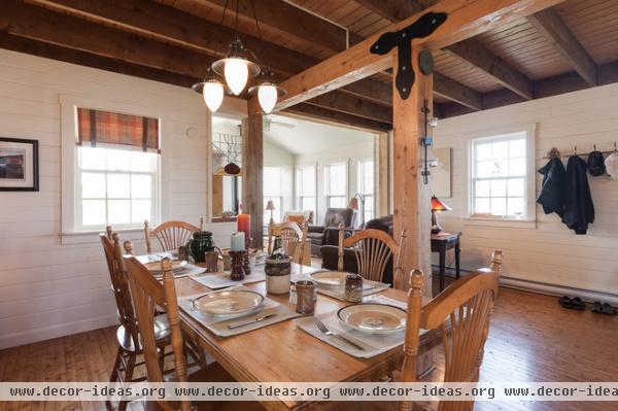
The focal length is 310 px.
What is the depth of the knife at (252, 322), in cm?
114.6
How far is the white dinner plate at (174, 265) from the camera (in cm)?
200.0
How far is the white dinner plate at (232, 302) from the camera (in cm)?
135.1
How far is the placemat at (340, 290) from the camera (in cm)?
155.7
